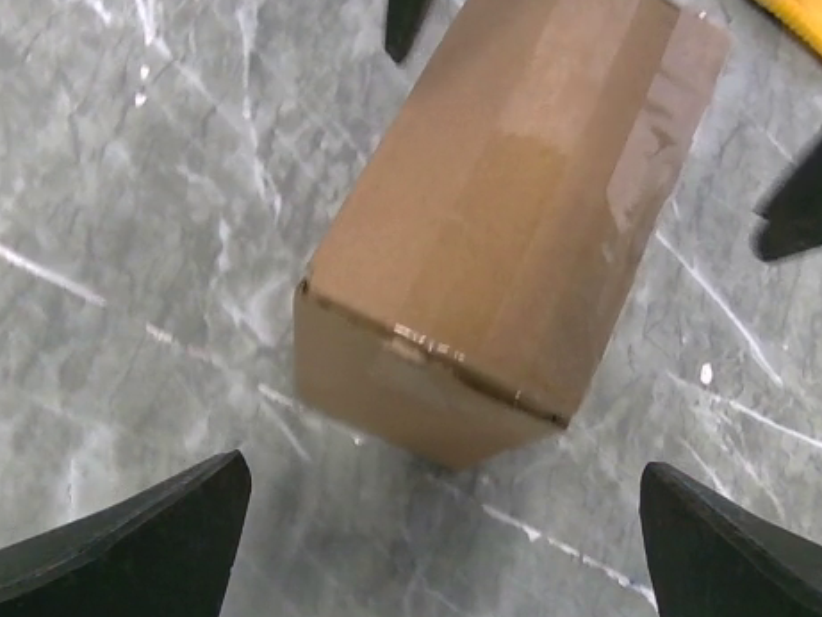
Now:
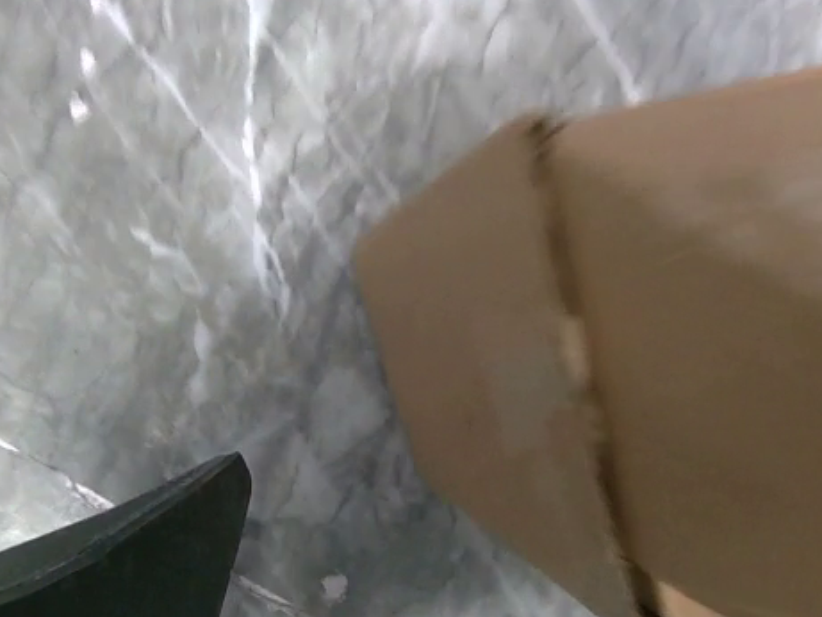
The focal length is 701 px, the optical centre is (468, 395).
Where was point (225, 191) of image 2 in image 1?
[234, 141]
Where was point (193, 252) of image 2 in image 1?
[215, 177]
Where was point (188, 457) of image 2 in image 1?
[219, 306]
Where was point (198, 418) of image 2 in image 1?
[225, 280]
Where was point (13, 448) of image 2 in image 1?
[105, 304]
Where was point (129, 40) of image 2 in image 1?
[169, 58]
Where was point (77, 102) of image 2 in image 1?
[139, 96]
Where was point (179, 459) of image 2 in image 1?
[213, 307]
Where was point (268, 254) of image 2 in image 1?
[264, 176]
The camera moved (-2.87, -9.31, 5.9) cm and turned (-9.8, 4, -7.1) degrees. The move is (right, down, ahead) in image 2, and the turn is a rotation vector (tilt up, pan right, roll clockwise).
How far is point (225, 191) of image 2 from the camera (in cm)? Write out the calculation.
In image 1: (234, 141)
Lens distortion: small
With the camera's turn undone = (234, 141) rotated by (9.8, -4, 7.1) degrees = (200, -49)
Disparity in y = -49 − 191 = -240 px
Pixels from centre = -49 − 395 = -444 px
Depth = (focal length × move down − pixels from centre × move ahead) ÷ disparity = (701 × (-9.31) − (-444) × 5.9) ÷ (-240) = (-6526.31 − (-2619.6)) ÷ (-240) = -3906.71 ÷ (-240) = 16.3 cm
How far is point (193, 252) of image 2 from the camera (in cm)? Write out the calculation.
In image 1: (215, 177)
Lens distortion: small
With the camera's turn undone = (215, 177) rotated by (9.8, -4, 7.1) degrees = (176, -9)
Disparity in y = -9 − 252 = -261 px
Pixels from centre = -9 − 395 = -404 px
Depth = (focal length × move down − pixels from centre × move ahead) ÷ disparity = (701 × (-9.31) − (-404) × 5.9) ÷ (-261) = (-6526.31 − (-2383.6)) ÷ (-261) = -4142.71 ÷ (-261) = 15.9 cm
